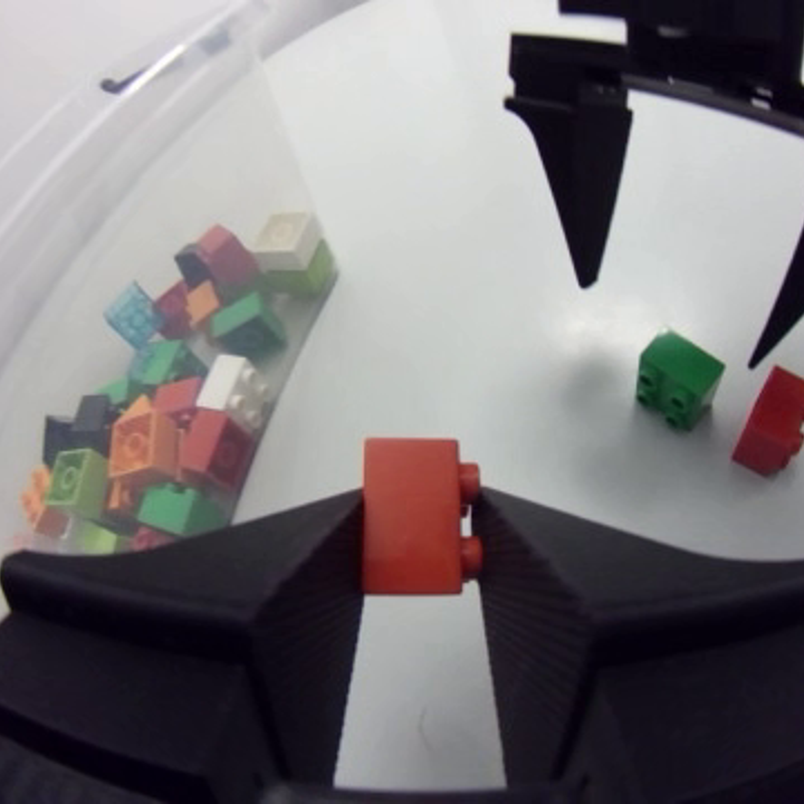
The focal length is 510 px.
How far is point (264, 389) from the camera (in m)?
0.26
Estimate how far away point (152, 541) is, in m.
0.19
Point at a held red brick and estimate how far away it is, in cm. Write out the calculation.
Position in the image: (412, 514)
Endpoints: (422, 438), (422, 595)
Apparent span = 595 − 438 = 157 px
Real span ≈ 3.4 cm
Depth = focal length × real span ÷ apparent span = 510 × 3.4 ÷ 157 = 11.0 cm
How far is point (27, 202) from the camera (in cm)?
11.0
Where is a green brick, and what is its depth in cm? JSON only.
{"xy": [682, 371], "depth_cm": 17.7}
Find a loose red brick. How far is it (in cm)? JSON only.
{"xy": [771, 420], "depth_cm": 15.5}
